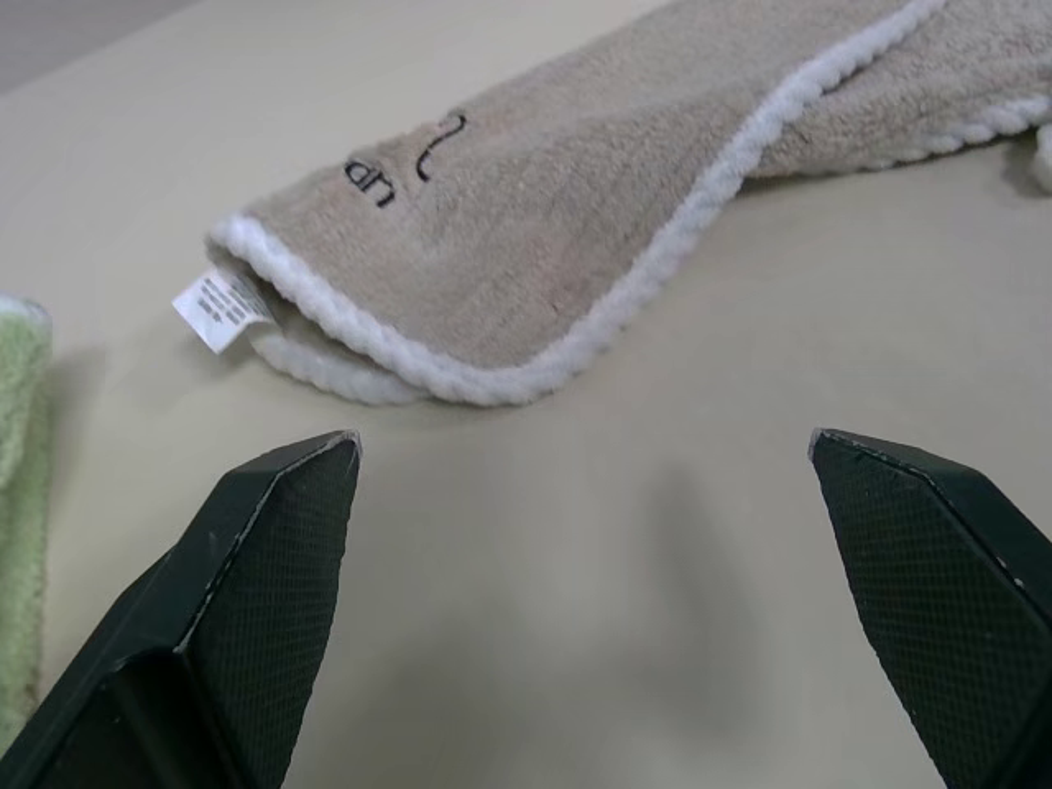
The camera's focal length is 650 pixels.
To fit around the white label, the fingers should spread 2.2 centimeters.
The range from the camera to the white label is 18.6 centimeters.
